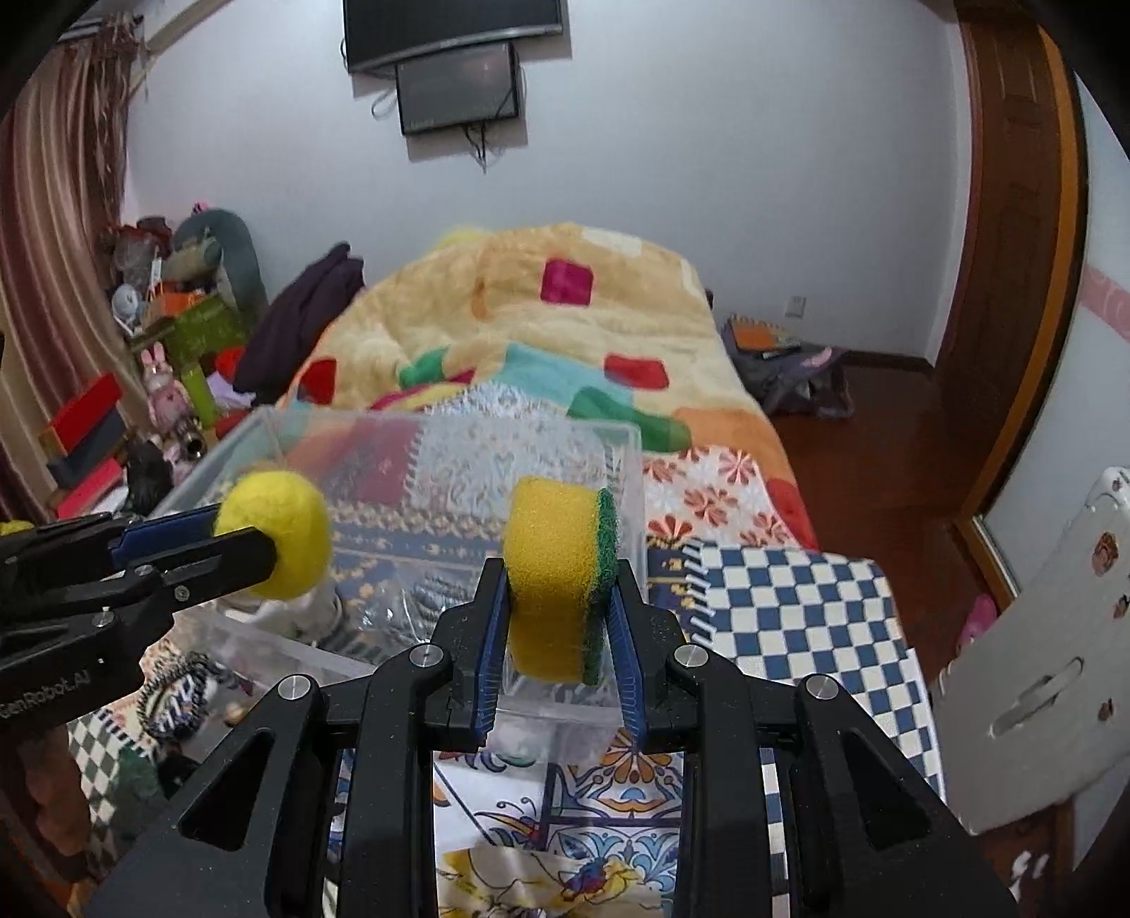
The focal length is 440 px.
Input: If the photo were mistakenly rotated 180 degrees and then flipped top-to-bottom, which side of centre would the yellow ball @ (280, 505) be on, right or left?
Output: right
Input: If the sponge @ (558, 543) were spun around to face directly away from the yellow ball, which side of the picture would it be facing, left or right?
Output: right
